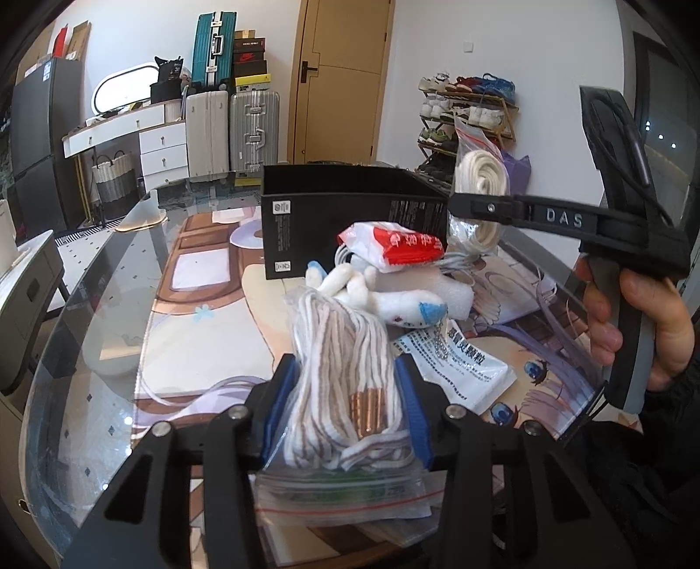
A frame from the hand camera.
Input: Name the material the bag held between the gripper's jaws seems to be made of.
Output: Clear plastic
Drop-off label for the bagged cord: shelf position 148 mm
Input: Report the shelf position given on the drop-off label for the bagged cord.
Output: 148 mm
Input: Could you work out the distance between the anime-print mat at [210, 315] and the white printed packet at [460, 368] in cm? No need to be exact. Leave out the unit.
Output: 18
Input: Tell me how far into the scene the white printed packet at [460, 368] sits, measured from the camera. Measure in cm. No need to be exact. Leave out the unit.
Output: 15
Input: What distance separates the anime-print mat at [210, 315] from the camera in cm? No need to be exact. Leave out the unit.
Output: 18
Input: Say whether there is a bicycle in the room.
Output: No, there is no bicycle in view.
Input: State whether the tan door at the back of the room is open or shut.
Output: Shut
